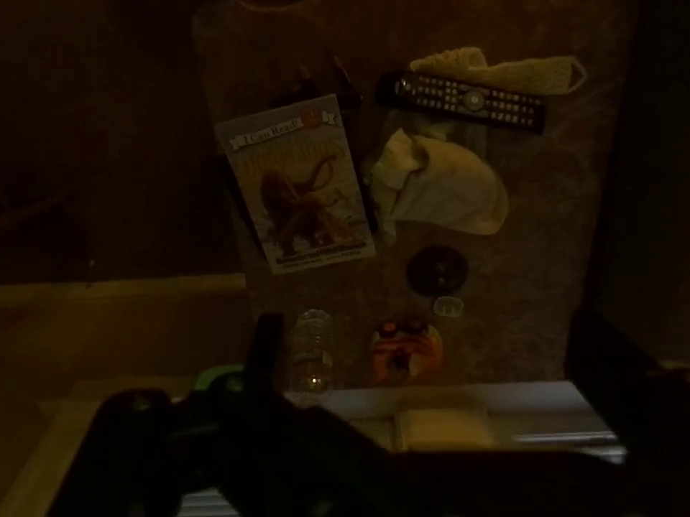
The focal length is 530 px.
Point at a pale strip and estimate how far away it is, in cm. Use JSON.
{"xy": [535, 76], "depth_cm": 64.9}
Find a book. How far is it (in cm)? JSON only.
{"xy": [298, 179], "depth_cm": 67.9}
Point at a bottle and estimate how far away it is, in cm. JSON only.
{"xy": [313, 352], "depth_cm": 75.9}
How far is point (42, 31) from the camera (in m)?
1.165
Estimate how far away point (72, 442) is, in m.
1.066
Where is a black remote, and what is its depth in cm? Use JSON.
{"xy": [477, 100], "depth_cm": 63.9}
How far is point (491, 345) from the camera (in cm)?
89.6
